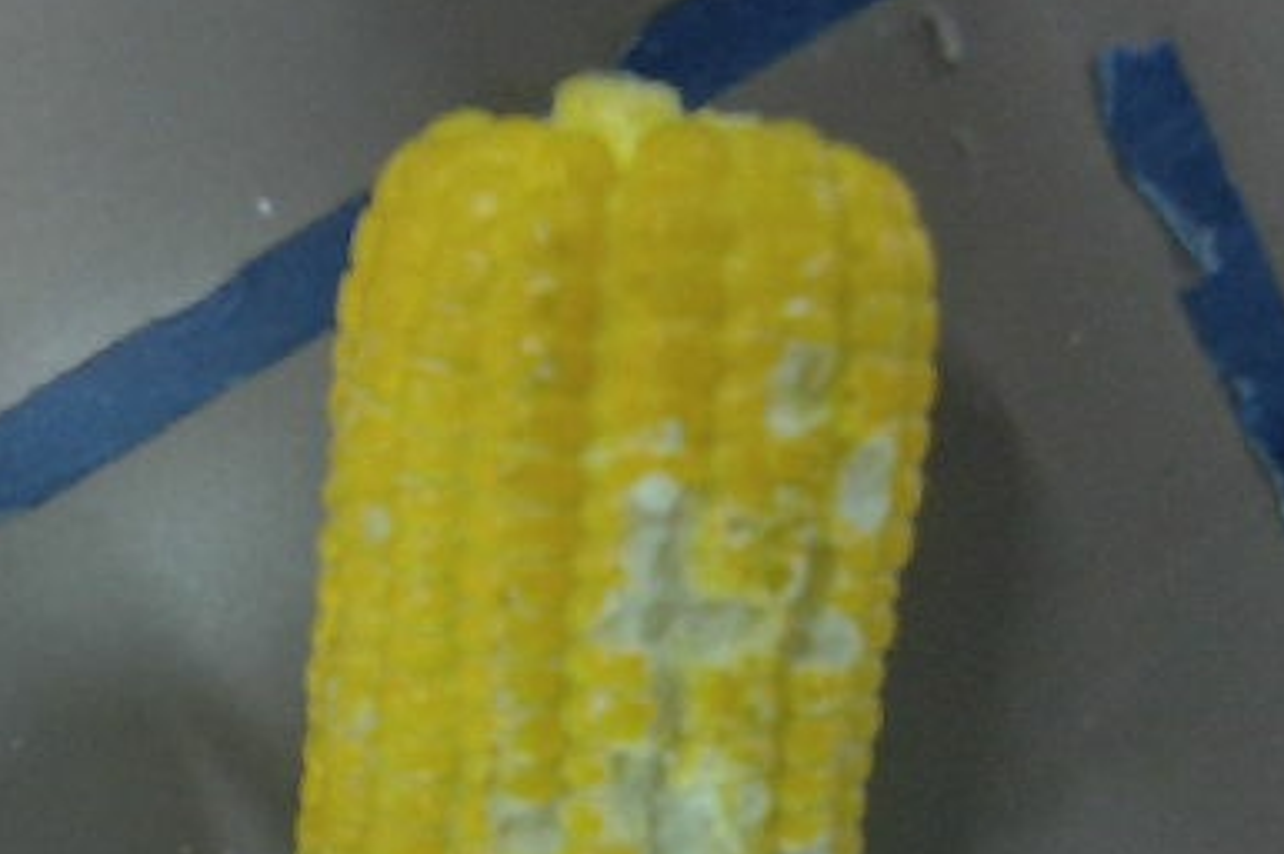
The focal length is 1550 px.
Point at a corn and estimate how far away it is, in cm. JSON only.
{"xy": [631, 371], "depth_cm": 11.6}
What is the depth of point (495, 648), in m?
0.120
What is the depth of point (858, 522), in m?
0.122
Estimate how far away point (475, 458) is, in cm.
12.0
